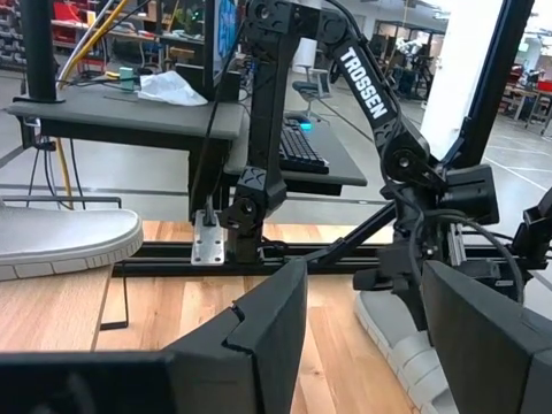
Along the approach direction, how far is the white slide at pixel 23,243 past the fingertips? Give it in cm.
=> Approximately 19.5 centimetres.
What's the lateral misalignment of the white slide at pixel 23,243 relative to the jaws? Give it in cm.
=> Something like 28.0 centimetres to the left.
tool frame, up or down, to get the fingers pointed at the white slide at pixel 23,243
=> The gripper should go down.
